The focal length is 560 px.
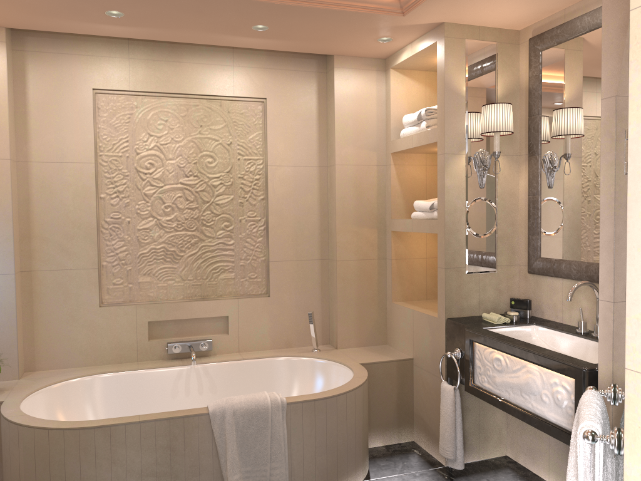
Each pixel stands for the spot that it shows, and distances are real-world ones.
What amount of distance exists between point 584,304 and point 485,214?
28.3 inches

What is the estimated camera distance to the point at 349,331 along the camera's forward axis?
3.77 m

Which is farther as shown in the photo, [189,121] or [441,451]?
[189,121]

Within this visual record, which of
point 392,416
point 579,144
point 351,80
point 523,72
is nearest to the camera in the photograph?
point 579,144

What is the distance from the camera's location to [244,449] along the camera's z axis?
2.60 m

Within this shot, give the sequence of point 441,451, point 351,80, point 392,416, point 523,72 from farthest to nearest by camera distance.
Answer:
point 351,80
point 392,416
point 523,72
point 441,451

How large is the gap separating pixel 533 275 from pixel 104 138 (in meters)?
2.67

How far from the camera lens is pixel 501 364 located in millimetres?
2627

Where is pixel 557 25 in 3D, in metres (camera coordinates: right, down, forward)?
(1.24, -1.12, 2.90)

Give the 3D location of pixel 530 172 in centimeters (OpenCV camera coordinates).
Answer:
(117, -38, 310)

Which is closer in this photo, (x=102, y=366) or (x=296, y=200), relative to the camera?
(x=102, y=366)

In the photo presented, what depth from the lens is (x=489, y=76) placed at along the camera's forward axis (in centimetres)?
315

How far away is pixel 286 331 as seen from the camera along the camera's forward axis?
3.79 meters

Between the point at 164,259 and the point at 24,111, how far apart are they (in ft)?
3.86

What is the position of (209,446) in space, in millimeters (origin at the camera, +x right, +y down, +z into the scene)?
(-518, 958, 2587)

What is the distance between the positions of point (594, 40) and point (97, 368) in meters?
3.25

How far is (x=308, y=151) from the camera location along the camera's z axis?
3785mm

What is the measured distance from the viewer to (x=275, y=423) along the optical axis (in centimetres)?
264

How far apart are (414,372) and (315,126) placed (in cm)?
175

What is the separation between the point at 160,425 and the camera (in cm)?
251

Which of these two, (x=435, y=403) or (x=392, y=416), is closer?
(x=435, y=403)

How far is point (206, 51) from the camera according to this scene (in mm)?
3542

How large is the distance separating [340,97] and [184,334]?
186 centimetres
